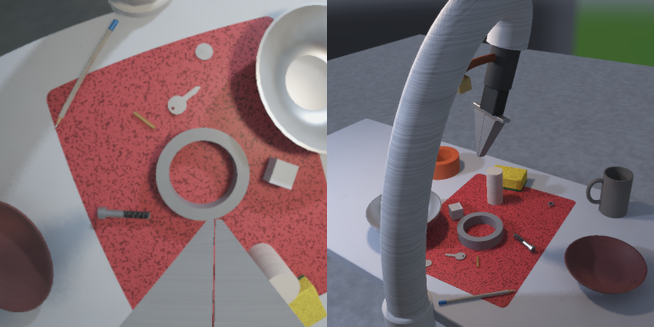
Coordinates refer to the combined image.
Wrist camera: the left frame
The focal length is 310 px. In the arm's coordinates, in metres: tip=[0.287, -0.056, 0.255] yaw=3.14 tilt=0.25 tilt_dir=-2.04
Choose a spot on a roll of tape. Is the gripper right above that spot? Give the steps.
Roll of tape: at (209, 207)
Where the gripper would land: (195, 176)
Gap right in the image ≈ 0.015 m
Gap up in the image ≈ -0.033 m
Image right, in the arm's axes = (cos(yaw), sin(yaw)) = (cos(3.14), sin(3.14)) = (-1.000, 0.002)
Image up, in the arm's axes = (-sin(yaw), cos(yaw)) = (-0.002, -1.000)
Move = gap right * image right + gap up * image up = 0.015 * (-1.000, 0.002) + (-0.033) * (-0.002, -1.000) = (-0.015, 0.033) m
Goal = tip + move = (0.287, -0.056) + (-0.015, 0.033) = (0.272, -0.023) m
Distance to move = sqrt((-0.015)^2 + 0.033^2) = 0.036 m
Lined up (within 0.02 m)? 0.036 >= 0.02, so no
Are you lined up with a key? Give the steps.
Key: at (181, 101)
Where the gripper would land: (195, 176)
Gap right in the image ≈ -0.016 m
Gap up in the image ≈ 0.086 m
Image right, in the arm's axes = (cos(yaw), sin(yaw)) = (cos(3.14), sin(3.14)) = (-1.000, 0.002)
Image up, in the arm's axes = (-sin(yaw), cos(yaw)) = (-0.002, -1.000)
Move = gap right * image right + gap up * image up = -0.016 * (-1.000, 0.002) + 0.086 * (-0.002, -1.000) = (0.016, -0.086) m
Goal = tip + move = (0.287, -0.056) + (0.016, -0.086) = (0.303, -0.142) m
Distance to move = sqrt(0.016^2 + (-0.086)^2) = 0.087 m
Lined up (within 0.02 m)? 0.087 >= 0.02, so no
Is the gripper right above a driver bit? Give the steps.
Driver bit: at (144, 120)
Where the gripper would land: (195, 176)
Gap right in the image ≈ -0.058 m
Gap up in the image ≈ 0.065 m
Image right, in the arm's axes = (cos(yaw), sin(yaw)) = (cos(3.14), sin(3.14)) = (-1.000, 0.002)
Image up, in the arm's axes = (-sin(yaw), cos(yaw)) = (-0.002, -1.000)
Move = gap right * image right + gap up * image up = -0.058 * (-1.000, 0.002) + 0.065 * (-0.002, -1.000) = (0.058, -0.065) m
Goal = tip + move = (0.287, -0.056) + (0.058, -0.065) = (0.345, -0.121) m
Distance to move = sqrt(0.058^2 + (-0.065)^2) = 0.087 m
Lined up (within 0.02 m)? 0.087 >= 0.02, so no
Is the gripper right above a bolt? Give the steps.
Bolt: at (122, 213)
Where the gripper would land: (195, 176)
Gap right in the image ≈ -0.086 m
Gap up in the image ≈ -0.042 m
Image right, in the arm's axes = (cos(yaw), sin(yaw)) = (cos(3.14), sin(3.14)) = (-1.000, 0.002)
Image up, in the arm's axes = (-sin(yaw), cos(yaw)) = (-0.002, -1.000)
Move = gap right * image right + gap up * image up = -0.086 * (-1.000, 0.002) + (-0.042) * (-0.002, -1.000) = (0.086, 0.042) m
Goal = tip + move = (0.287, -0.056) + (0.086, 0.042) = (0.373, -0.014) m
Distance to move = sqrt(0.086^2 + 0.042^2) = 0.096 m
Lined up (within 0.02 m)? 0.096 >= 0.02, so no
